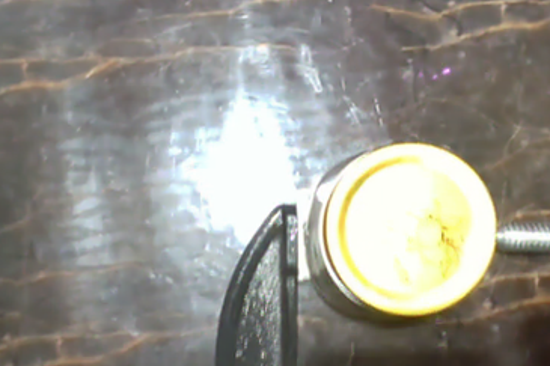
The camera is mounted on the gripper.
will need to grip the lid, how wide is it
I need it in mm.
69mm.
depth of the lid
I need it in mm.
278mm.
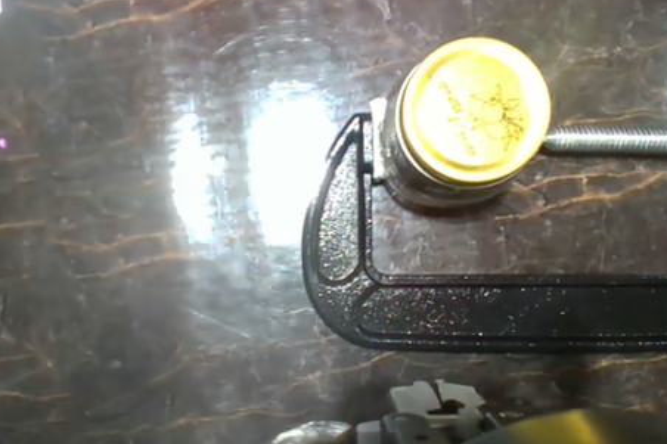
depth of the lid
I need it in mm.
319mm.
